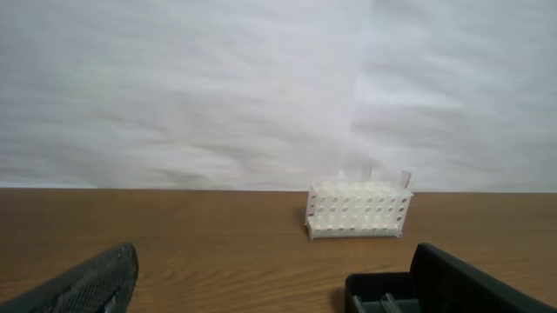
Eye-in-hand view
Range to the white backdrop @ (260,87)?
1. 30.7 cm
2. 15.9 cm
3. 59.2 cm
3
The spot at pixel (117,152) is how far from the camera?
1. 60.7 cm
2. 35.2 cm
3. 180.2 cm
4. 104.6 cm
1
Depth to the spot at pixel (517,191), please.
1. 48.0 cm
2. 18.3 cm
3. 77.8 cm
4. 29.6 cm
3
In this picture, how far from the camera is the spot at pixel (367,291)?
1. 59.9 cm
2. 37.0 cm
2
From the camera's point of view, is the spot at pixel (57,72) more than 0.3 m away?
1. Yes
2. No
1
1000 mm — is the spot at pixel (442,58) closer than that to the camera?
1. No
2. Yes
2
